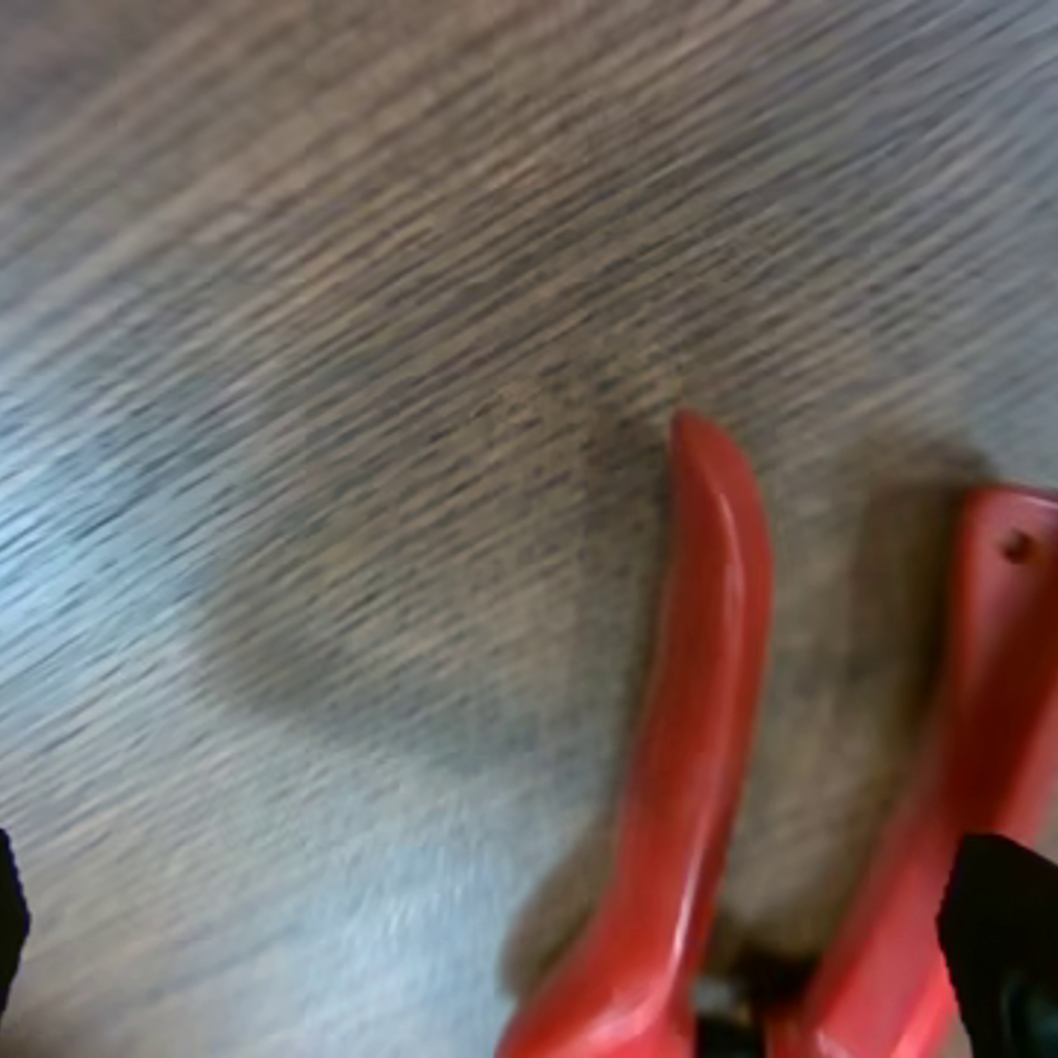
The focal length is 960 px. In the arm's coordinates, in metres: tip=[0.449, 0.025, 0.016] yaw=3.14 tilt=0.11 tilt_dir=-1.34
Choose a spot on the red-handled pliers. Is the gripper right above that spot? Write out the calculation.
Red-handled pliers: pixel (606, 1012)
Spot straight below the gripper: (490, 734)
Offset right in the image ≈ 0.015 m
Offset up in the image ≈ -0.030 m
Image right, in the arm's axes = (cos(yaw), sin(yaw)) = (cos(3.14), sin(3.14)) = (-1.000, 0.002)
Image up, in the arm's axes = (-sin(yaw), cos(yaw)) = (-0.002, -1.000)
Move = offset right · image right + offset up · image up = 0.015 · (-1.000, 0.002) + (-0.030) · (-0.002, -1.000) = (-0.015, 0.030) m
Goal = tip + move = (0.449, 0.025) + (-0.015, 0.030) = (0.434, 0.055) m
Length of the move = √((-0.015)² + 0.030²) = 0.034 m
Lined up (within 0.02 m)? 0.034 ≥ 0.02, so no
